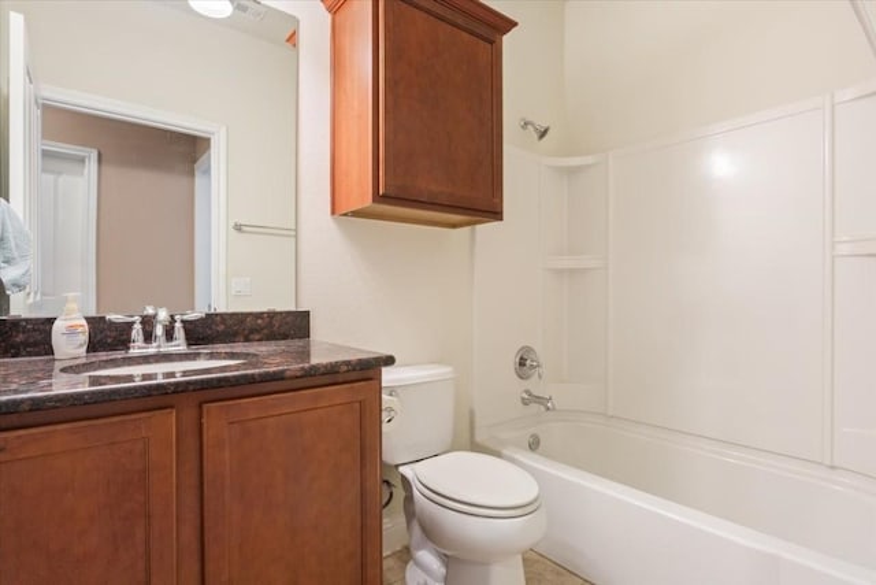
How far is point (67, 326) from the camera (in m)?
1.140
